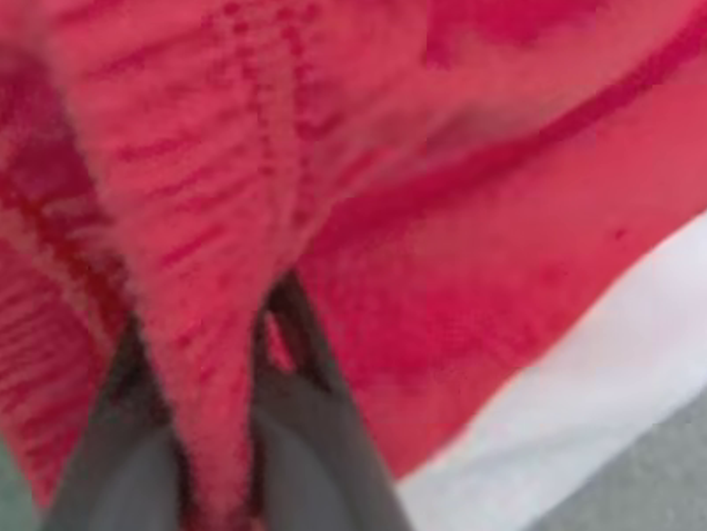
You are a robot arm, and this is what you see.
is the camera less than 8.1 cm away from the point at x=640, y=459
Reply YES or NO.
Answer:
NO.
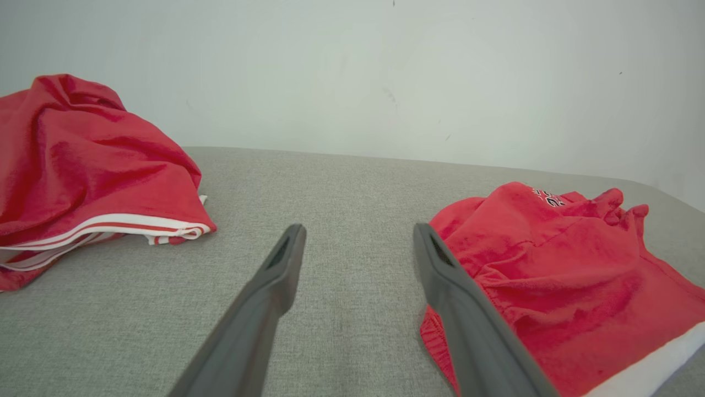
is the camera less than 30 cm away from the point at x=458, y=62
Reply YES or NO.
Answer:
NO.
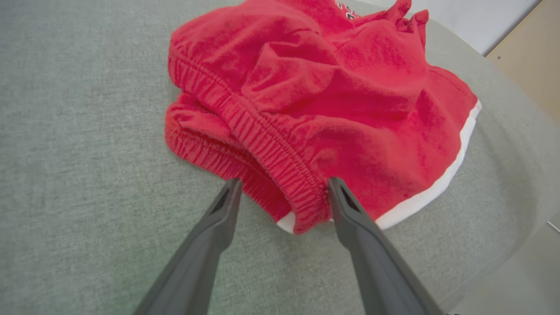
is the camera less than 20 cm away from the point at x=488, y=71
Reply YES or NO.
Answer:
NO.
